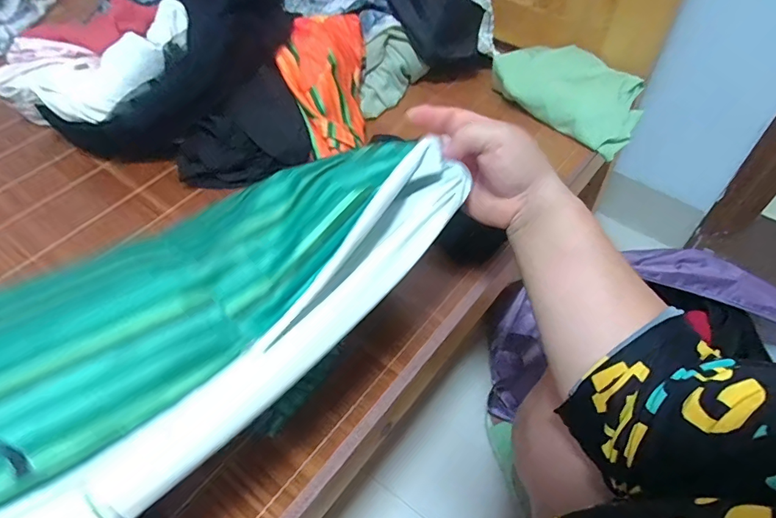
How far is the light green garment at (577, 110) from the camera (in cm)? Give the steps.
Opposite edges: (494, 57), (630, 138)
Physical span ≈ 23.2 cm
Span in pixels = √((630 − 494)² + (138 − 57)²) = 158 px
Focal length ≈ 470 px
Distance from the camera = focal length × physical span / span in pixels = 470 × 23.2 / 158 = 69.0 cm
